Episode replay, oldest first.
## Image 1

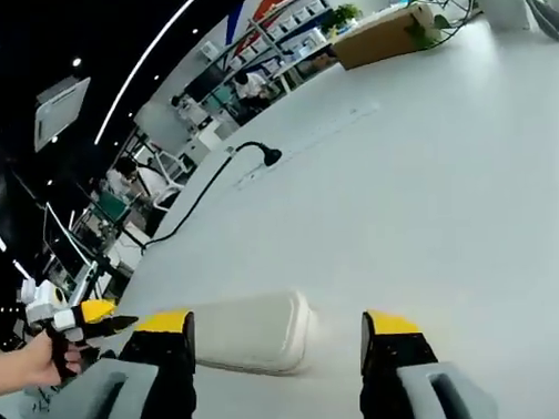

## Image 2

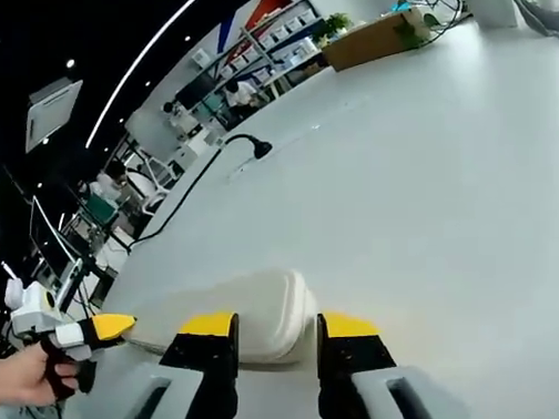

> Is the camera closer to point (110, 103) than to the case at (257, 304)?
No
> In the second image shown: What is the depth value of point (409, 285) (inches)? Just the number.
4.5
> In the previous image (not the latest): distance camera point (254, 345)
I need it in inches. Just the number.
6.3
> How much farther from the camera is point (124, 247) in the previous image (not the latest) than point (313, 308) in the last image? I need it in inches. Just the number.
68.4
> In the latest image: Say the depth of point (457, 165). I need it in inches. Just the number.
5.6
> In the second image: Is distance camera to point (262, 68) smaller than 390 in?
Yes
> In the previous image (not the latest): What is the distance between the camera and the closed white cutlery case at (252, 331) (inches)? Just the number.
6.8
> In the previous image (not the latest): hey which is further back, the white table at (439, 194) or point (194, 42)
point (194, 42)
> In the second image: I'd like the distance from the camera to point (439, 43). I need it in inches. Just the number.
12.9
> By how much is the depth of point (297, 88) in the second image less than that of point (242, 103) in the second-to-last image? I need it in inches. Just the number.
120.0
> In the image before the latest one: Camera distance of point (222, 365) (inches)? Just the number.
7.3
